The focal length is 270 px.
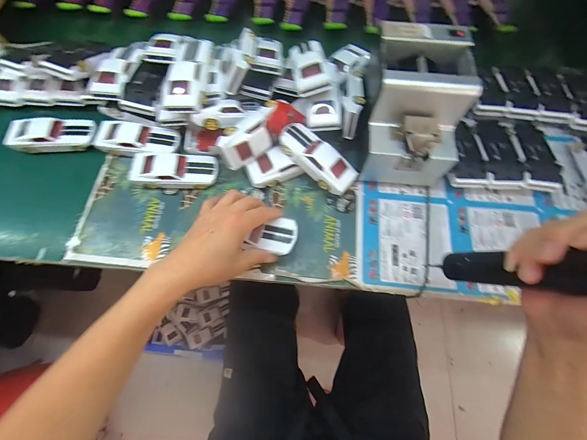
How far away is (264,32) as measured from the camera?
22.01 inches

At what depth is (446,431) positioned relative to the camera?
0.945m

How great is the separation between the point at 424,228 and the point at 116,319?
41.9cm

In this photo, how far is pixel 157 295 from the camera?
0.262 metres

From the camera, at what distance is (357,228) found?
419mm

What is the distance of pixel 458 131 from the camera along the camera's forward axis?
454mm

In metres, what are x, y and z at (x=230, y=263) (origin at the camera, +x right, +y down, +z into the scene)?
(-0.072, 0.049, 0.302)

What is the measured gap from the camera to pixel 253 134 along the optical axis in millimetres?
389

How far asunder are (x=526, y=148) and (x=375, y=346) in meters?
0.432

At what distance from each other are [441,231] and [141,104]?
20.23 inches

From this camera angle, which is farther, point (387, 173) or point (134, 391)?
point (134, 391)

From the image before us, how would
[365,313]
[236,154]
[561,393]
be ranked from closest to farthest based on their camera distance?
[561,393] → [236,154] → [365,313]

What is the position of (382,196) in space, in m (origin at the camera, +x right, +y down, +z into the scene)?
(0.147, -0.039, 0.440)

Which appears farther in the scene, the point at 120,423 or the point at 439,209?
the point at 120,423

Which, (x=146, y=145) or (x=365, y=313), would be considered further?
(x=365, y=313)

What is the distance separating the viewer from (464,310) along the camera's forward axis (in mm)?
1088

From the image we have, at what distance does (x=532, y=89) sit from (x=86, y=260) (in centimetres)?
82.0

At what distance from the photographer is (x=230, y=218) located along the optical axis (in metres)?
0.306

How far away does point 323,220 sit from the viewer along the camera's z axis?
42.1 cm

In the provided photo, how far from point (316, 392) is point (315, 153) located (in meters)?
0.465

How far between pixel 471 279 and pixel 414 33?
1.086ft

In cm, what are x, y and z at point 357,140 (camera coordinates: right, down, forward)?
(10.8, -13.3, 44.4)

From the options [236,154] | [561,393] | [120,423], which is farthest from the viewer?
[120,423]
